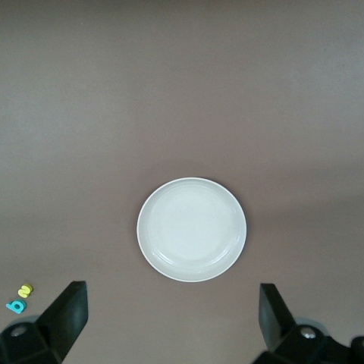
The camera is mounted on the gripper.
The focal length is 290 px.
Operator: Find: distance between gripper tips and the beige plate near x=192, y=229.
(A) 0.23 m
(B) 0.13 m
(C) 0.39 m
Robot: C
